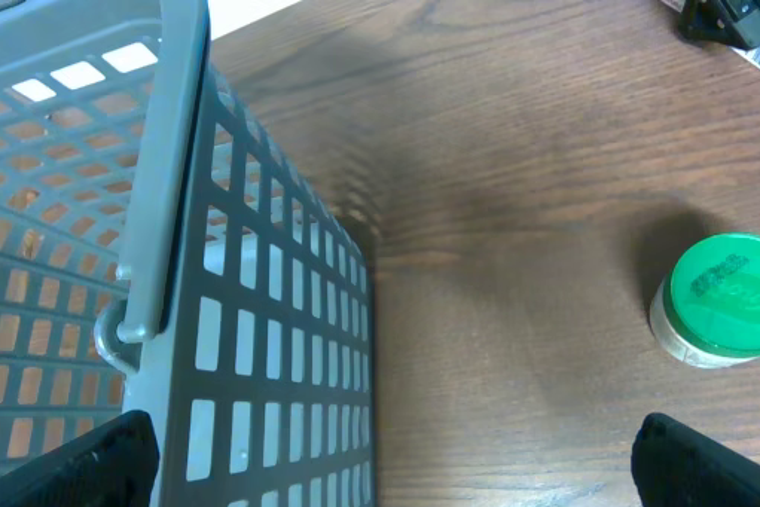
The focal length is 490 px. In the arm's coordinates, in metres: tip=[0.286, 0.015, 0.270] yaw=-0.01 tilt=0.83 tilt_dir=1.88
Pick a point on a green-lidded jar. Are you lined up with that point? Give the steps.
Green-lidded jar: at (735, 299)
Going straight down, the gripper lands at: (518, 432)
Gap right in the picture ≈ 0.122 m
Gap up in the picture ≈ 0.067 m
Picture right, in the arm's axes = (cos(yaw), sin(yaw)) = (cos(-0.01), sin(-0.01)) = (1.000, -0.010)
Picture up, in the arm's axes = (-sin(yaw), cos(yaw)) = (0.010, 1.000)
Move = gap right × picture right + gap up × picture up = 0.122 × (1.000, -0.010) + 0.067 × (0.010, 1.000) = (0.123, 0.066) m
Goal = tip + move = (0.286, 0.015) + (0.123, 0.066) = (0.409, 0.081) m
Length of the move = √(0.123² + 0.066²) = 0.140 m
Lined up (within 0.02 m)? 0.140 ≥ 0.02, so no
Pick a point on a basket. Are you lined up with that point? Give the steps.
Basket: at (143, 280)
Going straight down, the gripper lands at: (518, 432)
Gap right in the picture ≈ -0.071 m
Gap up in the picture ≈ 0.039 m
Picture right, in the arm's axes = (cos(yaw), sin(yaw)) = (cos(-0.01), sin(-0.01)) = (1.000, -0.010)
Picture up, in the arm's axes = (-sin(yaw), cos(yaw)) = (0.010, 1.000)
Move = gap right × picture right + gap up × picture up = -0.071 × (1.000, -0.010) + 0.039 × (0.010, 1.000) = (-0.071, 0.040) m
Goal = tip + move = (0.286, 0.015) + (-0.071, 0.040) = (0.215, 0.055) m
Length of the move = √((-0.071)² + 0.040²) = 0.081 m
Lined up (within 0.02 m)? 0.081 ≥ 0.02, so no
